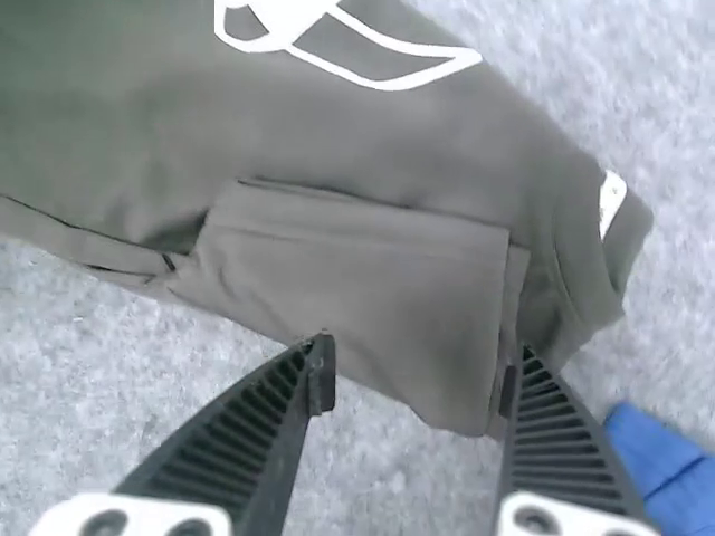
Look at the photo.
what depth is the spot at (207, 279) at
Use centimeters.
19.3 cm.
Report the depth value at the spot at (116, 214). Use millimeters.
189 mm.
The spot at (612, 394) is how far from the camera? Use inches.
9.6 in.
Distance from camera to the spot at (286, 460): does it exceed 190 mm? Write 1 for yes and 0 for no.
0
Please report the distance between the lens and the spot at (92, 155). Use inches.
7.3 in.
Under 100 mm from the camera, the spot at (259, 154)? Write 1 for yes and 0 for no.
0
